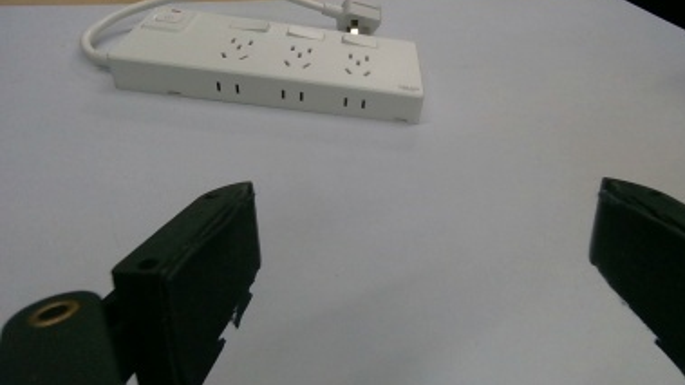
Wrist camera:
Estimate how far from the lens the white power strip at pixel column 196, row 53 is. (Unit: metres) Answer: It's about 0.273 metres away.
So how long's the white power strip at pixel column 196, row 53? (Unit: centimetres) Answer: Roughly 21.3 centimetres.
